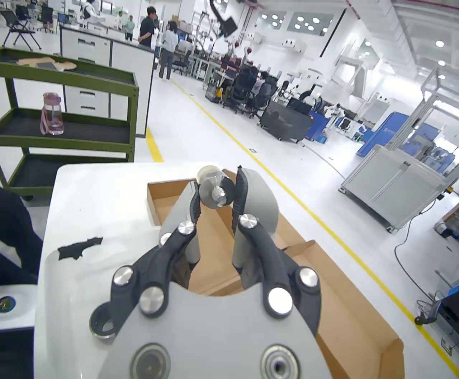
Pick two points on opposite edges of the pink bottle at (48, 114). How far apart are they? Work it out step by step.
Physical span ≈ 9.4 cm
Edge pixels: (41, 114), (61, 114)
Span in the image = 61 - 41 = 20 px
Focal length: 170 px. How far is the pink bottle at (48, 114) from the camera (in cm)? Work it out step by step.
Distance = focal length * physical span / span in the image = 170 * 9.4 / 20 = 79.9 cm
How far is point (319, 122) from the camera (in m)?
3.860
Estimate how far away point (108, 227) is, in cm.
43.0
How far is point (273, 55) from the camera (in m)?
5.306
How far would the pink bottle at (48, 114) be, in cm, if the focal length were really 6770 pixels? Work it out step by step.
Distance = focal length * physical span / span in the image = 6770 * 9.4 / 20 = 3181.9 cm
